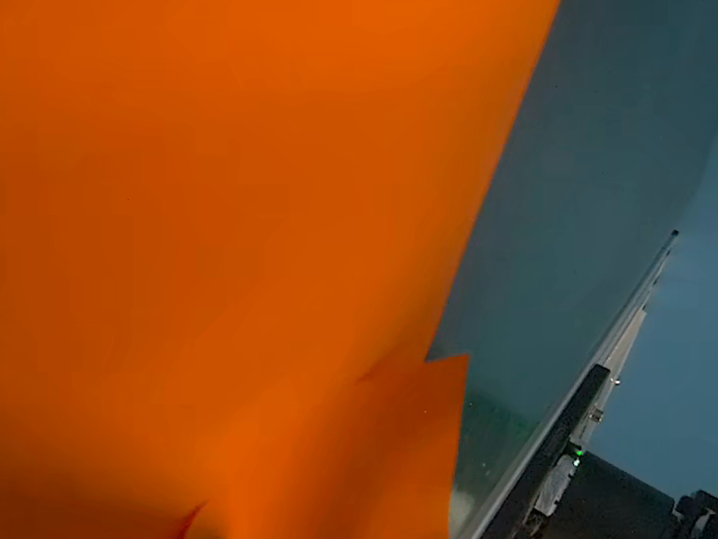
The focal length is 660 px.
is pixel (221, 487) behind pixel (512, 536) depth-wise nope
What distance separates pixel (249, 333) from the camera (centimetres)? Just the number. 7.7
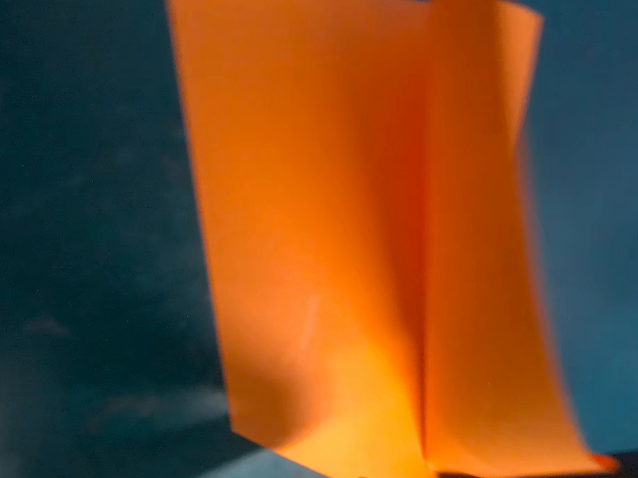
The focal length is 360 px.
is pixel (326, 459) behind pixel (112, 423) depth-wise yep
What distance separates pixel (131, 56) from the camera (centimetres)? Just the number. 7.3
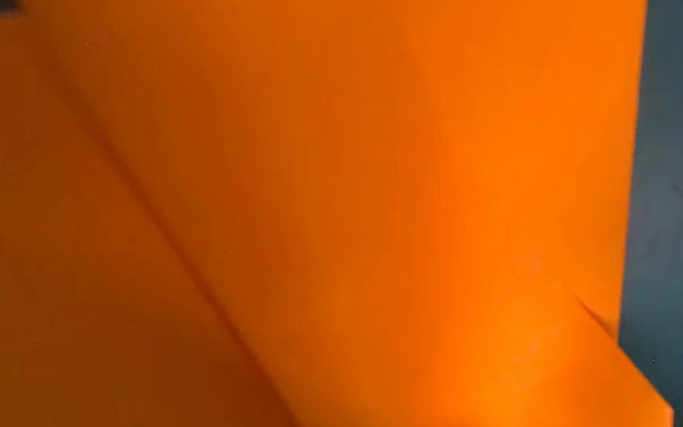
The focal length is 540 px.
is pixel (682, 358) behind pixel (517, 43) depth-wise yep
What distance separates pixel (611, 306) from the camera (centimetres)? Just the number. 9.0
